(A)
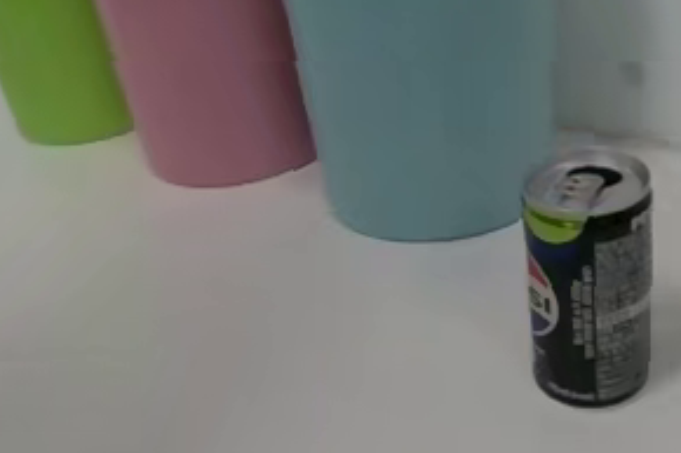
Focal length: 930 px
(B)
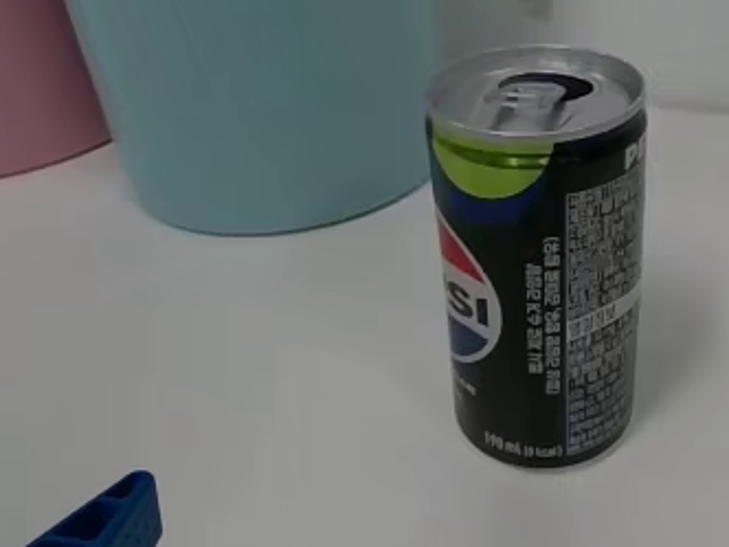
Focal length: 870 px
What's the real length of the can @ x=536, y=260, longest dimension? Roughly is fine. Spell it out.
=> Eleven centimetres.
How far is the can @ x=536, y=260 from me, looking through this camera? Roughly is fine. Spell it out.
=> Twenty centimetres.
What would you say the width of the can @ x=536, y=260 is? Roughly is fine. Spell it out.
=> Five centimetres.
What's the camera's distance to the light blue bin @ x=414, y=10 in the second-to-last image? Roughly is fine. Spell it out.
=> Forty-six centimetres.
